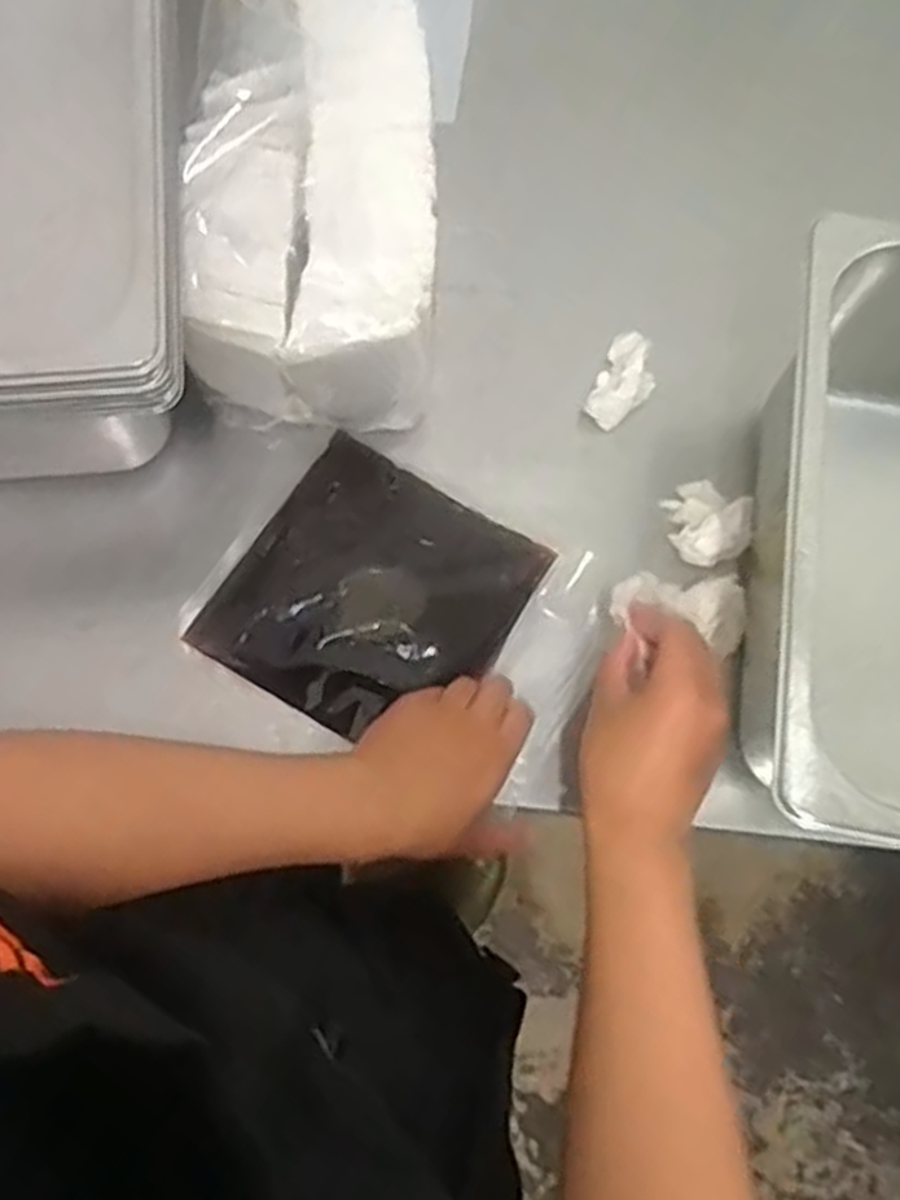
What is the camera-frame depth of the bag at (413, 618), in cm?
58.5
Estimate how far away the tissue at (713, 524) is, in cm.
60.5
